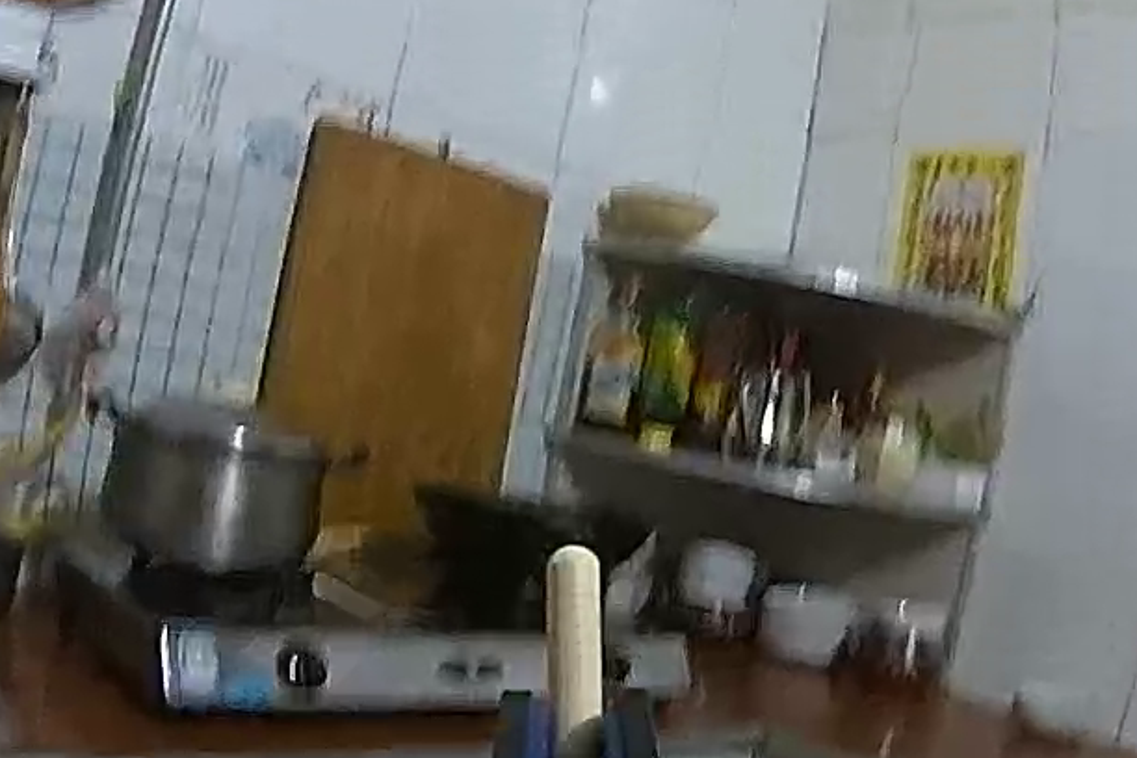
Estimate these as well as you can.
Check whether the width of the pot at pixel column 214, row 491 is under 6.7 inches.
Nope
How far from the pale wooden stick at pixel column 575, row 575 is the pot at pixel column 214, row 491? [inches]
42.1 inches
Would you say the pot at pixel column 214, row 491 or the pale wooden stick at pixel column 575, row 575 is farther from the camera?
The pot
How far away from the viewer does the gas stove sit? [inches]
42.7 inches
